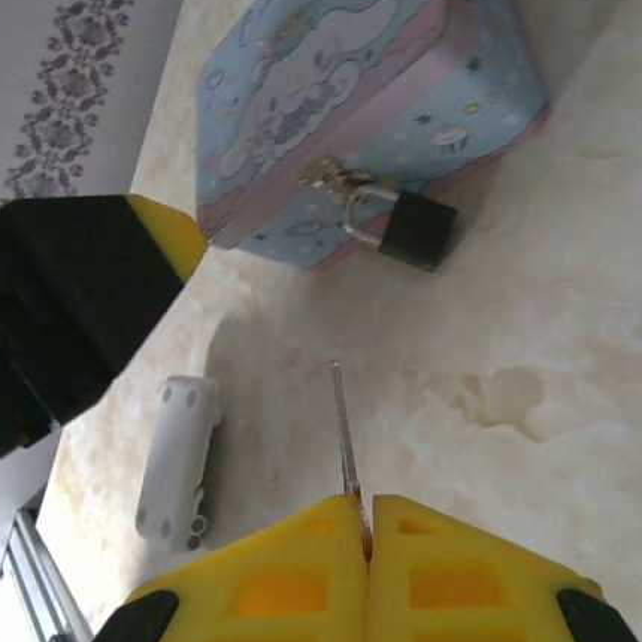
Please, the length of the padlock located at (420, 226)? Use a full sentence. From one end to the other, the padlock located at (420, 226) is roughly 5.0 cm.
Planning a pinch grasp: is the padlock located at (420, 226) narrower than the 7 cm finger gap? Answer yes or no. Yes.
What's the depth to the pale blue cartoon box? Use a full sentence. The distance between the lens and the pale blue cartoon box is 22.6 cm.
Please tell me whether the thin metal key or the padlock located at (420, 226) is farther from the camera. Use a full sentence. In terms of distance to the camera, between the thin metal key and the padlock located at (420, 226) the larger belongs to the padlock.
